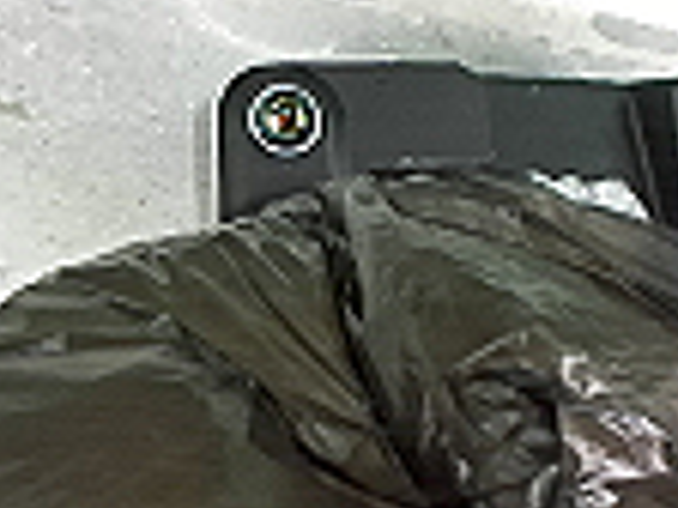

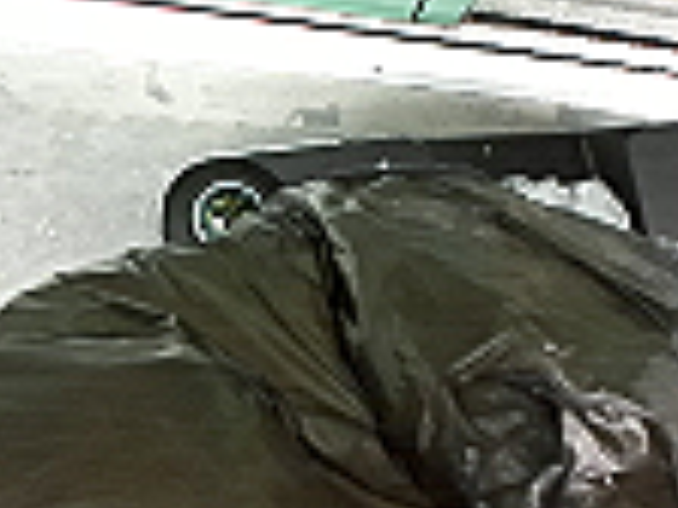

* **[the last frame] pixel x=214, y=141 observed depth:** 73.2 cm
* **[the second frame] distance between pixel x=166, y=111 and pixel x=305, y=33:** 20.7 cm
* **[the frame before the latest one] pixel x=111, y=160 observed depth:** 70.1 cm
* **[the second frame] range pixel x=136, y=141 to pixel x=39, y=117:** 11.2 cm
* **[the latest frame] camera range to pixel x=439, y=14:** 72.6 cm
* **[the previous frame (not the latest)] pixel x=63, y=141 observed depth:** 69.7 cm
